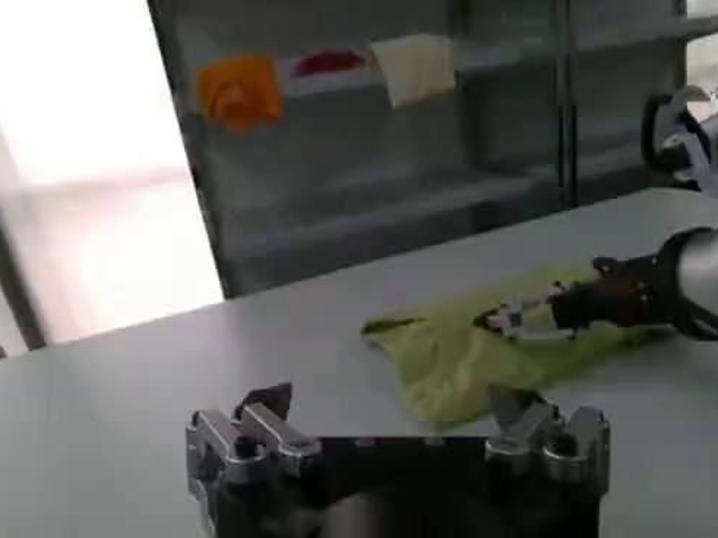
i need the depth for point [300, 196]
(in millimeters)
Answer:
1588 mm
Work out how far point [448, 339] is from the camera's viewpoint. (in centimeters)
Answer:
46.1 cm
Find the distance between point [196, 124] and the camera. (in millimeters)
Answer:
1426 mm
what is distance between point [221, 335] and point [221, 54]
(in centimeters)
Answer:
113.9 cm
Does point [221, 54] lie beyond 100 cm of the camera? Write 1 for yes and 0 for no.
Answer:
1
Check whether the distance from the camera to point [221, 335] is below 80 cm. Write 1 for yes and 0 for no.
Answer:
1
